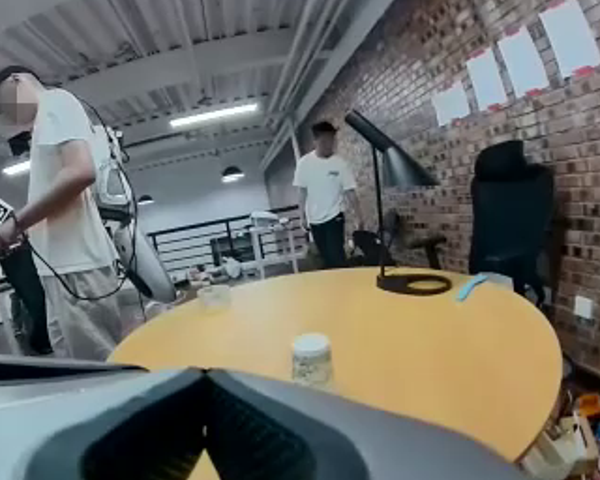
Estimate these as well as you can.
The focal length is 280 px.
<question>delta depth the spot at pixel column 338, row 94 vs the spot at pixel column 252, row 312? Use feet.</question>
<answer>about 8.5 ft</answer>
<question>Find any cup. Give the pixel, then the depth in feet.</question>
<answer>column 308, row 359, 1.3 ft</answer>
